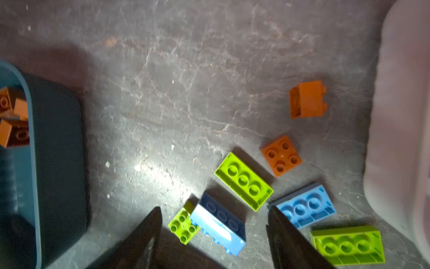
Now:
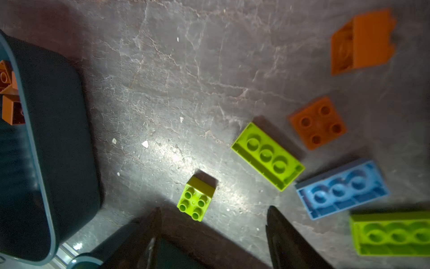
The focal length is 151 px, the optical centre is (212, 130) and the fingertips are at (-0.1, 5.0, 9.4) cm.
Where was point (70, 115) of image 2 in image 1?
[69, 140]
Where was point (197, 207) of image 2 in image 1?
[186, 231]
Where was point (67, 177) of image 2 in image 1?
[60, 198]
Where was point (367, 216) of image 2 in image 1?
[323, 231]
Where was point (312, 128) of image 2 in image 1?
[277, 159]
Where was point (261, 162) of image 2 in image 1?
[239, 186]
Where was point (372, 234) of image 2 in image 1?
[328, 247]
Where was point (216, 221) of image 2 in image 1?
[200, 241]
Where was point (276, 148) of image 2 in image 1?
[251, 174]
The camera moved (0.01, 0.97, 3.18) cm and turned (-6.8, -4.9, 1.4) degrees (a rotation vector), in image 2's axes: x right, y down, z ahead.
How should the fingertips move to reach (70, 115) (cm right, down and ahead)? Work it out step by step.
Same point in image 1: (69, 140)
Lens distortion: small
Without the rotation = (69, 140) rotated by (6.8, 4.9, -1.4) degrees = (92, 125)
Disparity in x = 92 - 70 = 22 px
Pixels from centre = 92 - 212 = -120 px
Depth = (focal length * move right - pixels from centre * move ahead) / disparity = (151 * 0.01 - (-120) * 3.18) / 22 = (1.51 - (-381.6)) / 22 = 383.11 / 22 = 17.4 cm
Right of the camera = (x - centre x) * depth / focal length = (70 - 212) * 17.4 / 151 = -16.4 cm
Down from the camera = (y - centre y) * depth / focal length = (115 - 130) * 17.4 / 151 = -1.7 cm
From the fingertips = (right, down, depth) - fingertips = (-16.4, -1.7, 17.4) - (-0.1, 5.0, 9.4) = (-16.3, -6.7, 8.0) cm
Between the fingers? no
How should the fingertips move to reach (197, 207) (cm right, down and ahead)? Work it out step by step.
Same point in image 1: (186, 231)
Lens distortion: small
Without the rotation = (186, 231) rotated by (6.8, 4.9, -1.4) degrees = (203, 206)
Disparity in x = 203 - 197 = 6 px, too small to triangulate
Estimated depth ≈ 16.5 cm
Right of the camera ≈ -1.6 cm
Down from the camera ≈ 7.9 cm
From the fingertips = (right, down, depth) - fingertips = (-1.6, 7.9, 16.5) - (-0.1, 5.0, 9.4) = (-1.5, 2.9, 7.1) cm
Between the fingers? no
